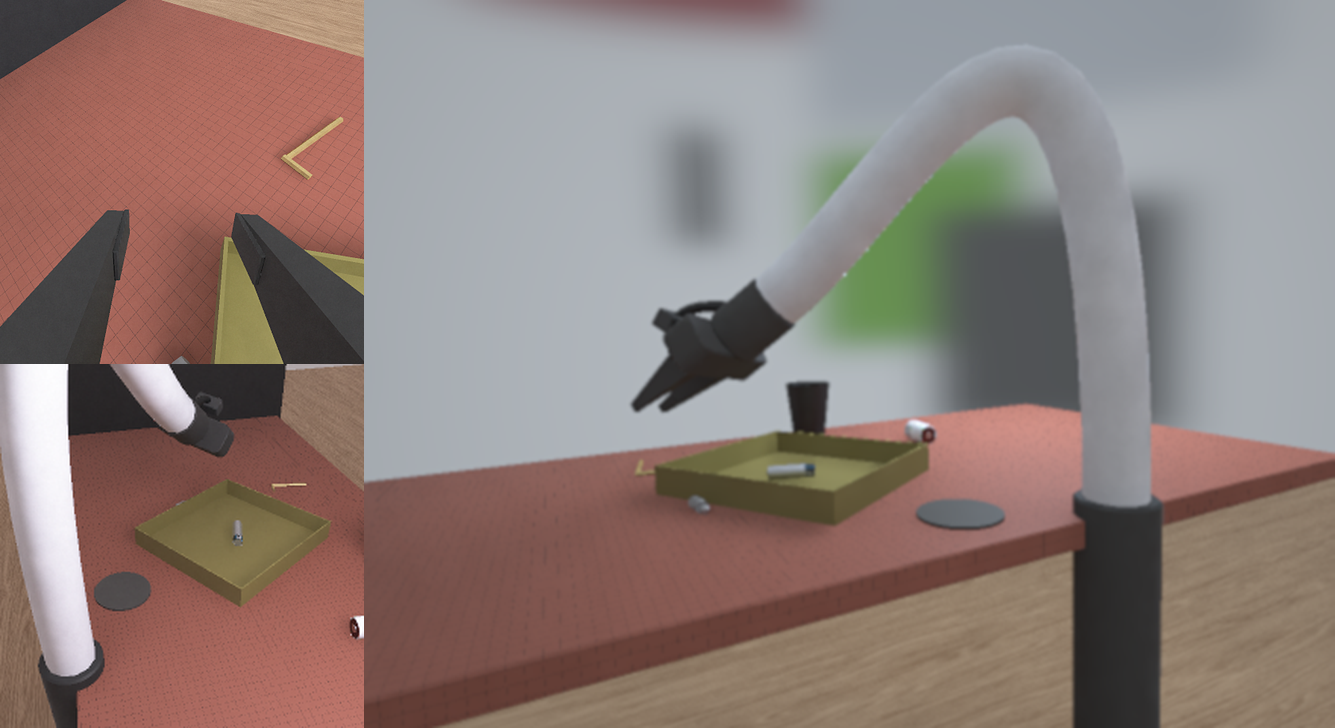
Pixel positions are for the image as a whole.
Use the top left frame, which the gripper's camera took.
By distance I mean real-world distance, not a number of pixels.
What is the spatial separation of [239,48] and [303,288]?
370mm

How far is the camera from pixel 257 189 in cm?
23.2

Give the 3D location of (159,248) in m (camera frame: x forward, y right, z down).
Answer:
(0.207, -0.022, 0.061)

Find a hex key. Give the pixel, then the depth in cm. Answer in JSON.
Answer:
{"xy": [307, 144], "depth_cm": 24.7}

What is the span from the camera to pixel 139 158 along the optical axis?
0.26m

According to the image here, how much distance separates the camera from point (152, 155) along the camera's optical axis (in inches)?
10.24

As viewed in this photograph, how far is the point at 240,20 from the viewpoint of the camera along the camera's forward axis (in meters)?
2.11

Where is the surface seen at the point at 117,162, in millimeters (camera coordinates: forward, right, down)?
(259, -77, -23)

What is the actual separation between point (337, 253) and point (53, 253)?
25.0 cm

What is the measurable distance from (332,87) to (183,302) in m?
0.29

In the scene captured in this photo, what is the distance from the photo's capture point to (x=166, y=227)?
0.712 feet

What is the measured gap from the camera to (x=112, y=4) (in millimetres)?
446

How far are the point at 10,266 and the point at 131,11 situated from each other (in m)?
0.48

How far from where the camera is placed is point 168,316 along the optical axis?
0.18 meters

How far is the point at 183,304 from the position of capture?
18.5cm
